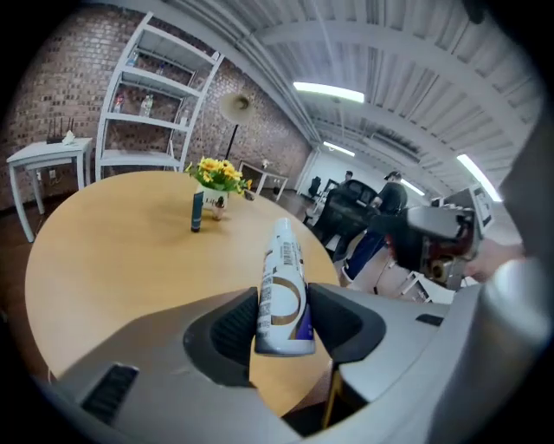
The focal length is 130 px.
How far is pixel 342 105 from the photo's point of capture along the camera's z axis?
2116 mm

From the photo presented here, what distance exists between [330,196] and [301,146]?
489.0 centimetres

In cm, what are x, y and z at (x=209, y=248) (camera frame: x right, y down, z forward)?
(-18.0, 7.7, 30.3)

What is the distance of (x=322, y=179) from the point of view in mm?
5114

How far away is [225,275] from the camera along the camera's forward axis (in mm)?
258

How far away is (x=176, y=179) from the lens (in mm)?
555

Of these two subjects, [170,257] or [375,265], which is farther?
[375,265]

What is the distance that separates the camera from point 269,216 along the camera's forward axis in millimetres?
641

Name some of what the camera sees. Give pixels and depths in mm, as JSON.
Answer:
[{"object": "bottle", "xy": [283, 291], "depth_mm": 82}]

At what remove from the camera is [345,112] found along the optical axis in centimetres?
269.0

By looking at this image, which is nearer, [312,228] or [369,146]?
[312,228]

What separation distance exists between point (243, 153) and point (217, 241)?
309.4 centimetres

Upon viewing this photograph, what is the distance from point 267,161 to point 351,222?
2.894 meters

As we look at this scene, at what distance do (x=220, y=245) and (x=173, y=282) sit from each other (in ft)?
0.500

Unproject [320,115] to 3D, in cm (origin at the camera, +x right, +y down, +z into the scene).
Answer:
(134.6, -337.8, 354.4)

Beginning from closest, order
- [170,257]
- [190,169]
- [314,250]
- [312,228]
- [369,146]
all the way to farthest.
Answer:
[170,257], [190,169], [314,250], [312,228], [369,146]

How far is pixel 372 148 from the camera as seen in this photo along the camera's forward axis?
11.491ft

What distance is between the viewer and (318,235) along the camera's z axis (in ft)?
4.194
